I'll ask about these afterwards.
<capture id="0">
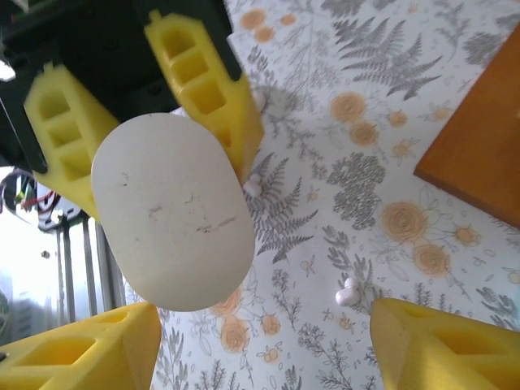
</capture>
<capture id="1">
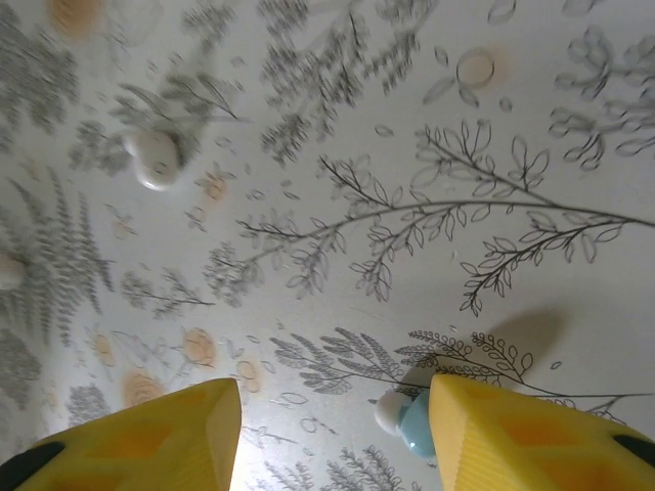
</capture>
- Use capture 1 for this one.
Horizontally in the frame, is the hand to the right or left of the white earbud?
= right
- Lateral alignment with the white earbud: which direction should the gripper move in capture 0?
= right
